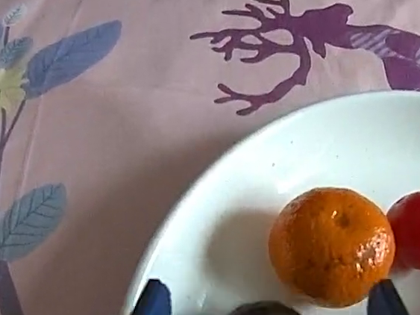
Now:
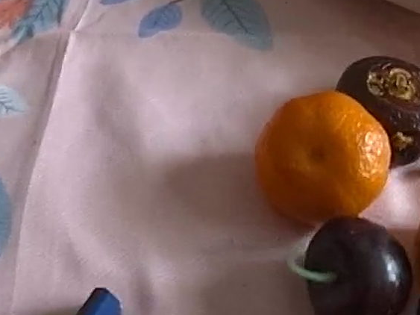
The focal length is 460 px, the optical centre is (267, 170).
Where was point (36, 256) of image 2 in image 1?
out of view
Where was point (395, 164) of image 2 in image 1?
out of view
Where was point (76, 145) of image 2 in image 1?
out of view
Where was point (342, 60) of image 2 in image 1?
out of view
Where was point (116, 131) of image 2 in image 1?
out of view
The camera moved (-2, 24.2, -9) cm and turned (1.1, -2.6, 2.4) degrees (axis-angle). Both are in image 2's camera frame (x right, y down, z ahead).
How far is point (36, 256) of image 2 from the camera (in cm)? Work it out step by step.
In image 1: out of view, so can't triangulate
Estimated depth: about 12.5 cm
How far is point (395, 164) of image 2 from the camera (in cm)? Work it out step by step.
In image 1: out of view, so can't triangulate
Estimated depth: about 14.8 cm
